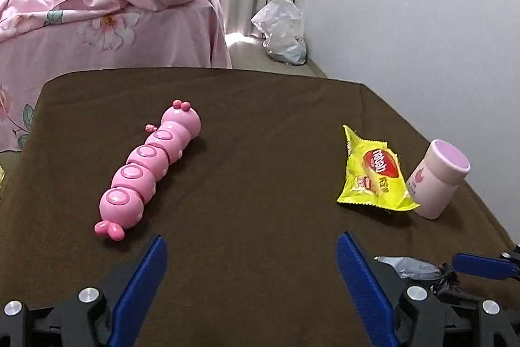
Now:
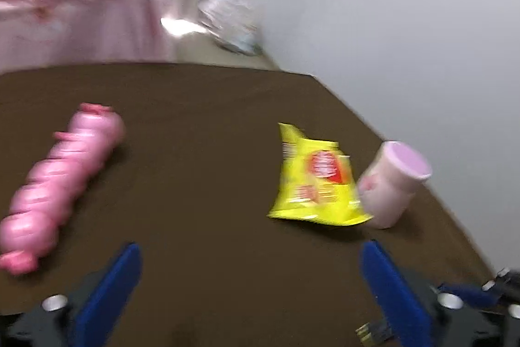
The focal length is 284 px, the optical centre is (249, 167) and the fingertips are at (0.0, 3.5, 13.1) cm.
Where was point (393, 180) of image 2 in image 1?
[438, 173]
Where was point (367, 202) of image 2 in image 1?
[415, 193]
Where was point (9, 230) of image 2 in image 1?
[102, 202]
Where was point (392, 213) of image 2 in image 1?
[437, 204]
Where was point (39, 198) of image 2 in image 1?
[129, 176]
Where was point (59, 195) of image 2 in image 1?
[145, 175]
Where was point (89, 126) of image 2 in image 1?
[171, 119]
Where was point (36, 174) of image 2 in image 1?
[127, 156]
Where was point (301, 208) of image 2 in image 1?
[363, 195]
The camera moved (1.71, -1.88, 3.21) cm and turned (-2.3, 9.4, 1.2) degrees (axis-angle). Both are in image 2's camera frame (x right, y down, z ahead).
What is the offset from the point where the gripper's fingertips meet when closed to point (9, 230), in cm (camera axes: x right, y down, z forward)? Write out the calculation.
Same point in image 1: (102, 202)
Lens distortion: too large to triangulate
Depth by eye ≈ 12.0 cm
Right of the camera ≈ -14.3 cm
Down from the camera ≈ 3.7 cm
Offset = (right, down, depth) − fingertips = (-14.3, 3.7, 12.0) − (0.0, 3.5, 13.1) = (-14.3, 0.2, -1.1) cm
Between the fingers? no
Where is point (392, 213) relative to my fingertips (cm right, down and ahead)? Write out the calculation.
Same point in image 1: (437, 204)
Lens distortion: significant, but it mostly cancels in the depth
Corrected for the turn = (437, 204) rotated by (2.3, -9.4, -1.2) degrees = (376, 187)
Shift in y = 187 − 213 = -26 px
Pixels from centre = 187 − 167 = 20 px
Depth = (focal length × move down − pixels from centre × move ahead) ÷ shift = (284 × (-1.88) − 20 × 3.21) ÷ (-26) = (-533.92 − 64.2) ÷ (-26) = -598.12 ÷ (-26) = 23.0 cm
Right of the camera ≈ 12.8 cm
Down from the camera ≈ 4.1 cm
Offset = (right, down, depth) − fingertips = (12.8, 4.1, 23.0) − (0.0, 3.5, 13.1) = (12.8, 0.6, 9.9) cm
Between the fingers? no
